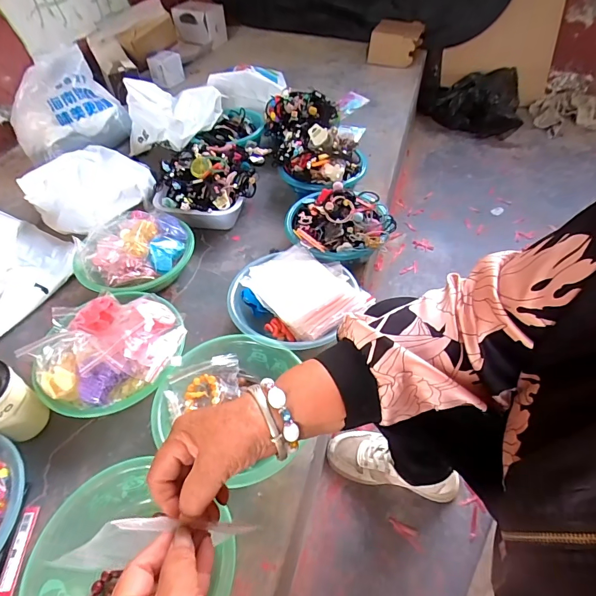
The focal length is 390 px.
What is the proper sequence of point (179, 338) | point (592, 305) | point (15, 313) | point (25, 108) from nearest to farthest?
point (592, 305) → point (179, 338) → point (15, 313) → point (25, 108)

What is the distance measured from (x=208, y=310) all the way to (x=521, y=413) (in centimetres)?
62.5

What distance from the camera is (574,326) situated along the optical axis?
252mm

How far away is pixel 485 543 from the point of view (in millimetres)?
666

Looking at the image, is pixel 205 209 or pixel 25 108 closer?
pixel 205 209

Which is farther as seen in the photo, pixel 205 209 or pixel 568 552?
pixel 205 209

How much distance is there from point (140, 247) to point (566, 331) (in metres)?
0.71

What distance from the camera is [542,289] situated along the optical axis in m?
0.27

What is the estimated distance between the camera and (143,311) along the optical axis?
25.53 inches

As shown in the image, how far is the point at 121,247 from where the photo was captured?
0.77 metres

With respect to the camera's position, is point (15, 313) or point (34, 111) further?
point (34, 111)

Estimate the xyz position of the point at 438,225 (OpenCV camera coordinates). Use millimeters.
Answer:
(444, -228, 1227)

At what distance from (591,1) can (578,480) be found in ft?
6.63

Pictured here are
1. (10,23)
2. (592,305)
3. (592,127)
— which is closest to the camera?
(592,305)

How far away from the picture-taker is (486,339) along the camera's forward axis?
12.60 inches

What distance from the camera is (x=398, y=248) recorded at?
1169 mm

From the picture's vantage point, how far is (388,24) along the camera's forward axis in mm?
1550

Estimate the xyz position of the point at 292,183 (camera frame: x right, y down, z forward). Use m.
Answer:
(-0.015, -0.287, 0.980)

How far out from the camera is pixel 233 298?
730mm

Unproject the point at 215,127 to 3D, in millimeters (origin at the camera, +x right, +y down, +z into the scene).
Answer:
(-241, -499, 1136)

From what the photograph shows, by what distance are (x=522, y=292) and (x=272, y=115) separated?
100.8 cm

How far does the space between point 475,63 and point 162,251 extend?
5.155ft

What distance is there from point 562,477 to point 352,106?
1.14 metres
